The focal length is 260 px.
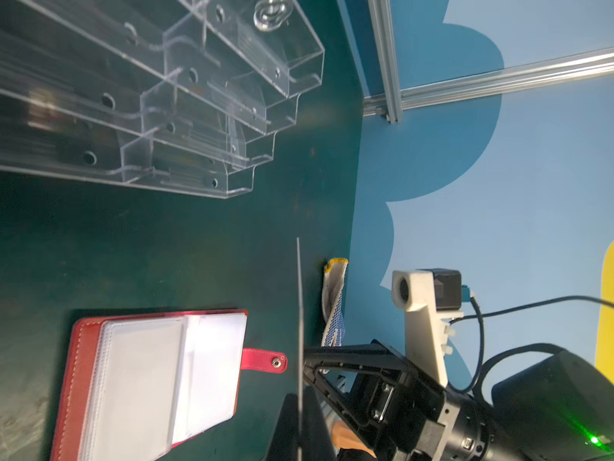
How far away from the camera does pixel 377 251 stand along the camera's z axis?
0.668 meters

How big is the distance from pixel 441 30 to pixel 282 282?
57.6cm

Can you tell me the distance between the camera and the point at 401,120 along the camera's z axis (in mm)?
690

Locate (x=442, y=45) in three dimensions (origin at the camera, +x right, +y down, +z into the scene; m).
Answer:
(0.289, -0.368, 0.583)

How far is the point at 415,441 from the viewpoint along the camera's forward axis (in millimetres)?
170

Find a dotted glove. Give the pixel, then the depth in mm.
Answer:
(335, 303), 460 mm

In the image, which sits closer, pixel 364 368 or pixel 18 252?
pixel 18 252

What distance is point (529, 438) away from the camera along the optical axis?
0.594 feet

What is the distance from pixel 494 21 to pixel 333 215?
18.26 inches

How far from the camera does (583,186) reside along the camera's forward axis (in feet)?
1.829

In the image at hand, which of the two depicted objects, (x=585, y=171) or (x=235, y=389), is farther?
(x=585, y=171)

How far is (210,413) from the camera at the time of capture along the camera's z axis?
228 mm

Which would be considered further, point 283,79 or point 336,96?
point 336,96

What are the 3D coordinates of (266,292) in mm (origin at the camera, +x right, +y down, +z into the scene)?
(-52, 73, 319)

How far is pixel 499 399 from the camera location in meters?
0.206

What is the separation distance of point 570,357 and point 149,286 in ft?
1.010

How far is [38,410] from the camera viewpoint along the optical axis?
0.125m

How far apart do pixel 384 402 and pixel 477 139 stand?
2.123ft

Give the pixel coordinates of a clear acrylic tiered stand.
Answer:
[133,99]
